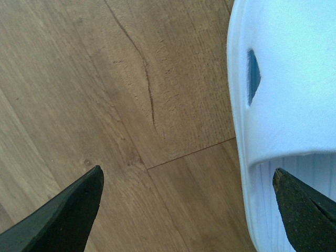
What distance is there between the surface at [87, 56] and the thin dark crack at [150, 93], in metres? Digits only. 0.058
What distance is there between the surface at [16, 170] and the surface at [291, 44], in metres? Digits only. 0.279
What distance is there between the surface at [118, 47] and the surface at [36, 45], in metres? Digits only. 0.076
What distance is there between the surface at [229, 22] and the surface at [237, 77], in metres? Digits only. 0.039
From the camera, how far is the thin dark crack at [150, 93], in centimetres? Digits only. 16.0
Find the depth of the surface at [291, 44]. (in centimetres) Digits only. 8.8
